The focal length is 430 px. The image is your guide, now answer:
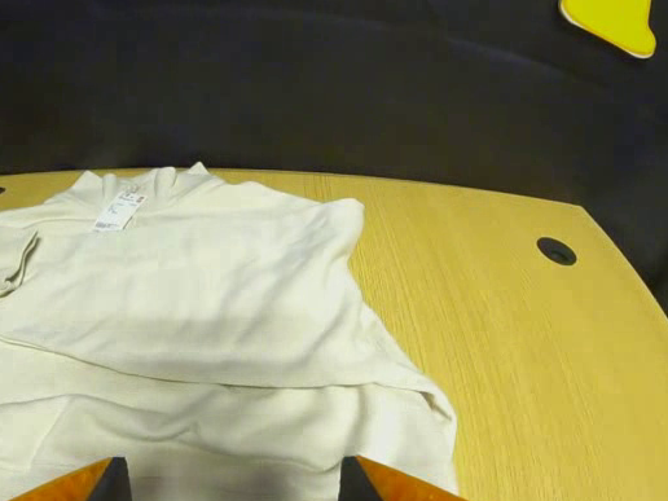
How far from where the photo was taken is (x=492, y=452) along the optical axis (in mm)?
248

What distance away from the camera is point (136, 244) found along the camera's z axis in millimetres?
370

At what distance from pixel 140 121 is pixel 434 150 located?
0.363m

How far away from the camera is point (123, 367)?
25.0cm

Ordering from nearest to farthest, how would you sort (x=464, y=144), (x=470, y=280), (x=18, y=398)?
1. (x=18, y=398)
2. (x=470, y=280)
3. (x=464, y=144)

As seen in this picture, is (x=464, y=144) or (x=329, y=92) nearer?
(x=329, y=92)

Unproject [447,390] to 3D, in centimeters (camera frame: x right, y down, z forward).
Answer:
(9.0, 11.4, 29.0)

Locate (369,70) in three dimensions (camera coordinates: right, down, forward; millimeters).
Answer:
(50, -220, 415)

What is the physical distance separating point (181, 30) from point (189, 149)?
18.1 cm

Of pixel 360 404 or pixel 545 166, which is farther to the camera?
pixel 545 166

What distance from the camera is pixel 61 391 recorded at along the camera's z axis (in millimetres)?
221

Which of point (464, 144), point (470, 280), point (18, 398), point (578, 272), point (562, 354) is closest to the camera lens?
point (18, 398)

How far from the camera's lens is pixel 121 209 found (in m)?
0.419

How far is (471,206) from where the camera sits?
528mm

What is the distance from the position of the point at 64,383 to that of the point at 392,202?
0.414 metres

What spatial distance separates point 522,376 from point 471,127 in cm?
33.2

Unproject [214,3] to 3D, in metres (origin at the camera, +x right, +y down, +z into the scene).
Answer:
(-0.093, -0.276, 0.326)

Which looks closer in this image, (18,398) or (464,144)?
(18,398)

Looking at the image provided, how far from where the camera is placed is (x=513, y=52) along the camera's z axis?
0.398 metres

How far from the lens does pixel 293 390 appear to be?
262 millimetres

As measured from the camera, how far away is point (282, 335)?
286 millimetres

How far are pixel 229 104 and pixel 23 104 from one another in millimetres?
255

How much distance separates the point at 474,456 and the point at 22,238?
17.82 inches
